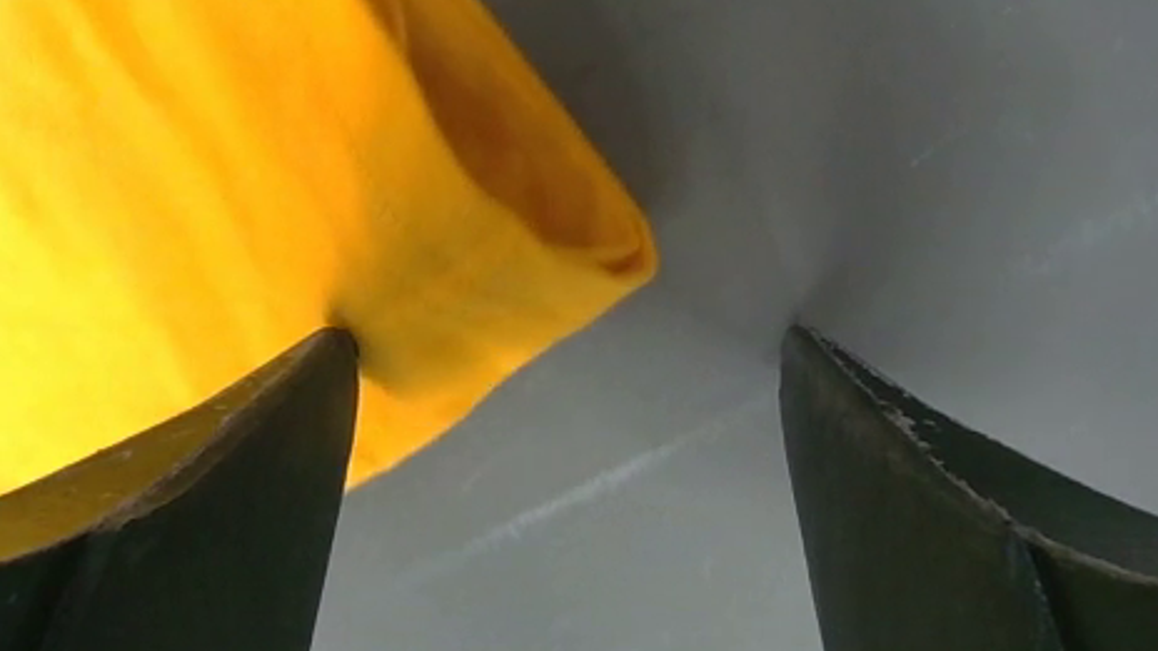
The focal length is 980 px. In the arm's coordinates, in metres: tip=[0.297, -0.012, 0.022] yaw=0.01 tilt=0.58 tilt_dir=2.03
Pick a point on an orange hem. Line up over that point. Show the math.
Orange hem: pixel (517, 245)
Where the gripper would land: (572, 339)
Gap right in the picture ≈ -0.008 m
Gap up in the picture ≈ 0.015 m
Picture right, in the arm's axes = (cos(yaw), sin(yaw)) = (cos(0.01), sin(0.01)) = (1.000, 0.010)
Picture up, in the arm's axes = (-sin(yaw), cos(yaw)) = (-0.010, 1.000)
Move = gap right × picture right + gap up × picture up = -0.008 × (1.000, 0.010) + 0.015 × (-0.010, 1.000) = (-0.008, 0.015) m
New position = tip + move = (0.297, -0.012) + (-0.008, 0.015) = (0.289, 0.003) m
Distance to move = √((-0.008)² + 0.015²) = 0.017 m
Lined up to begin with (within 0.02 m)? 0.017 < 0.02, so yes
